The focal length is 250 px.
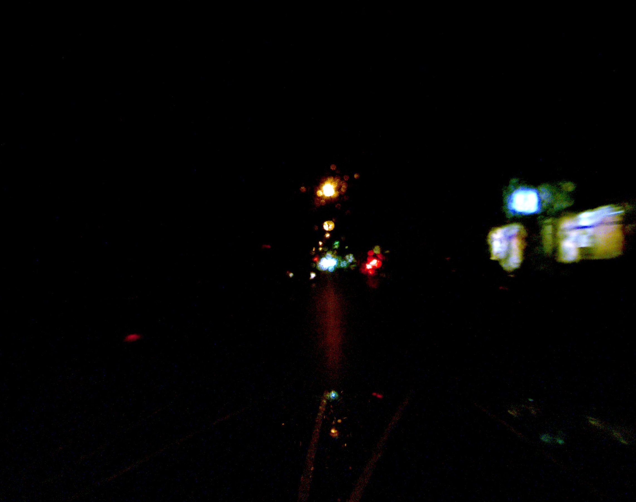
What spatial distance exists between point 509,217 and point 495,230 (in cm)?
86

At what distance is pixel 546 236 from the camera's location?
9.88 m

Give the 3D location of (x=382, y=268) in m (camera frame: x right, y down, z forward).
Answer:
(5.29, 1.44, 19.95)

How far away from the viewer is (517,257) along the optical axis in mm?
11480

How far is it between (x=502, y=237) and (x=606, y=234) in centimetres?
397

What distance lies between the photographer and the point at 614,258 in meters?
7.20

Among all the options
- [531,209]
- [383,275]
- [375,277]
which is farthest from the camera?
[375,277]

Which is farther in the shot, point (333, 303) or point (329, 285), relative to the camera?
point (329, 285)

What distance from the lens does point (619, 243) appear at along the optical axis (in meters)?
6.94

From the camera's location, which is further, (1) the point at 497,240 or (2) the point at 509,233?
(1) the point at 497,240

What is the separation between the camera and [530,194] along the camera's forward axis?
946 cm

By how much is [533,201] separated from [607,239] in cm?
254

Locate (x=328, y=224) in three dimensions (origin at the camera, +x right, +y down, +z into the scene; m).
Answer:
(2.56, -5.20, 51.50)

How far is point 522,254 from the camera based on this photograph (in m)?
10.2

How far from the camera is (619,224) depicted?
268 inches

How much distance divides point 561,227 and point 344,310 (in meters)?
8.02

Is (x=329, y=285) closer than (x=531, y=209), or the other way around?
(x=531, y=209)

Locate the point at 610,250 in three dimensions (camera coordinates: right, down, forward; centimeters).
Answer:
(916, -4, 751)

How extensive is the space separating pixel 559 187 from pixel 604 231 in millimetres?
2077

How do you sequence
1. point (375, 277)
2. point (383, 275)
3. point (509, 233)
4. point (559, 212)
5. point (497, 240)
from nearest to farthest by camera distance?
point (559, 212) < point (509, 233) < point (497, 240) < point (383, 275) < point (375, 277)

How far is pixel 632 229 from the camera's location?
628cm

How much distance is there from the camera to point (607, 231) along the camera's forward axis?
7538 mm

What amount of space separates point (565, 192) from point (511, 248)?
4328 millimetres
